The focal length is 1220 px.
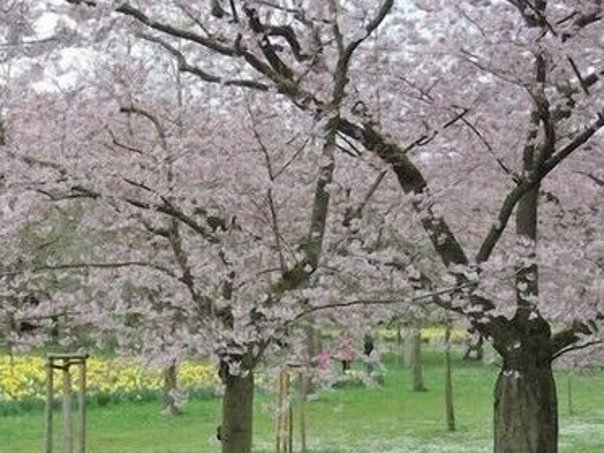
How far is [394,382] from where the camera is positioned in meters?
24.7

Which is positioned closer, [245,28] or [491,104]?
[245,28]

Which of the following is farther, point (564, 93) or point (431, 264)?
point (431, 264)

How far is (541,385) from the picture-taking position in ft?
31.0

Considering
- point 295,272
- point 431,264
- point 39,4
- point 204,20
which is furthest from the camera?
point 431,264

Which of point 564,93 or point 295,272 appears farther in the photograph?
point 564,93

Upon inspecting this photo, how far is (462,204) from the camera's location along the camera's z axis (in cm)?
1186

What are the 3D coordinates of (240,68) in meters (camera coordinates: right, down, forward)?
(-0.44, -1.14, 8.82)

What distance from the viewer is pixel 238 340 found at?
6.33m

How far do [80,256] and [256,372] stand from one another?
482 cm

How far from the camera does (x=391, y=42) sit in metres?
9.12

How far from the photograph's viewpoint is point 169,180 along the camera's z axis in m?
7.52

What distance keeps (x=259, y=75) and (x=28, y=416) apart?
32.9 ft

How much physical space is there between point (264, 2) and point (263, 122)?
0.89 metres

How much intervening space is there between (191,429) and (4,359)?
546cm

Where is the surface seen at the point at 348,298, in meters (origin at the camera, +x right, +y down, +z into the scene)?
(0.30, 0.47, 8.01)

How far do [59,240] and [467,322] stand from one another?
3.97 m

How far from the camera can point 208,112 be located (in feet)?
29.8

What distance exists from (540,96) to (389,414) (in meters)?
11.6

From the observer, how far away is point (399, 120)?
9328mm

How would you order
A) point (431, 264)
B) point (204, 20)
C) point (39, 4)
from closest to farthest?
1. point (39, 4)
2. point (204, 20)
3. point (431, 264)

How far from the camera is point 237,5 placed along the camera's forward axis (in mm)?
7994

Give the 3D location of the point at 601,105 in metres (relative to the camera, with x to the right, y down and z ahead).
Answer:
(1.99, -0.81, 8.47)
